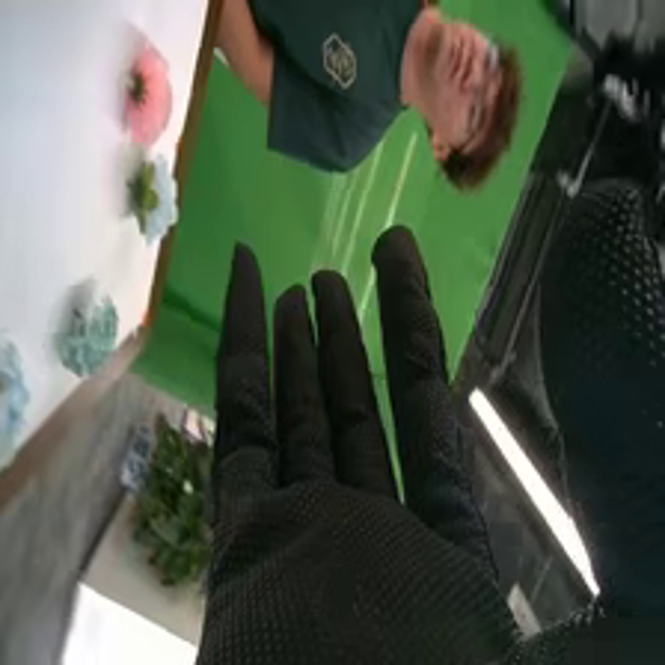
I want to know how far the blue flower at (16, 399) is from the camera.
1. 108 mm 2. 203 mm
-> 2.
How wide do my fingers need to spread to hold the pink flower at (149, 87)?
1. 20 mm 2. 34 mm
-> 2.
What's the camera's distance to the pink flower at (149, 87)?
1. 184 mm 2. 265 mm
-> 2.
